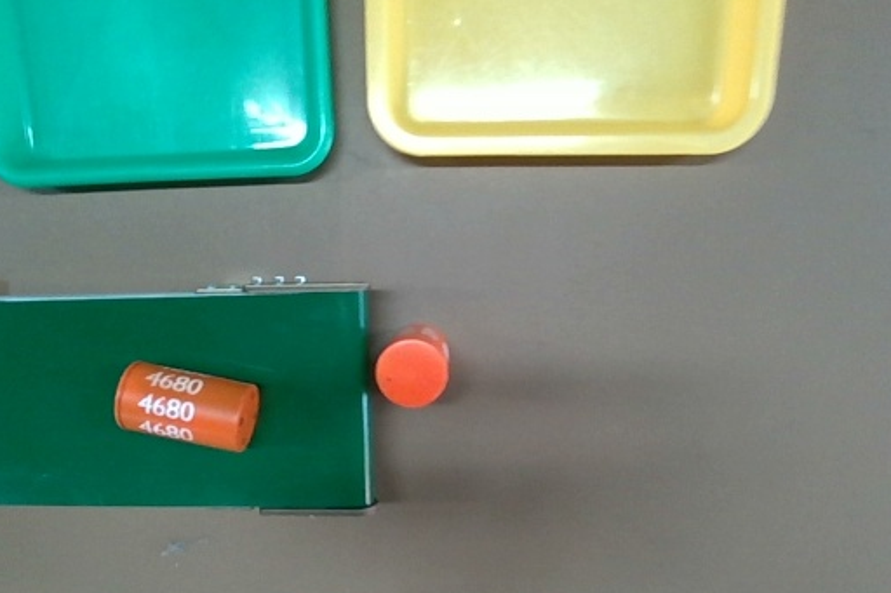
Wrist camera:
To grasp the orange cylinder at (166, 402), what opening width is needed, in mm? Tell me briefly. The orange cylinder at (166, 402) has a width of 44 millimeters.
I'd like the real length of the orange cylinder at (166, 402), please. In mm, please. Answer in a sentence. From one end to the other, the orange cylinder at (166, 402) is roughly 90 millimeters.
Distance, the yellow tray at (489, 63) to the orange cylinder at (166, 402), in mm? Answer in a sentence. The yellow tray at (489, 63) and the orange cylinder at (166, 402) sit about 319 millimeters from each other.
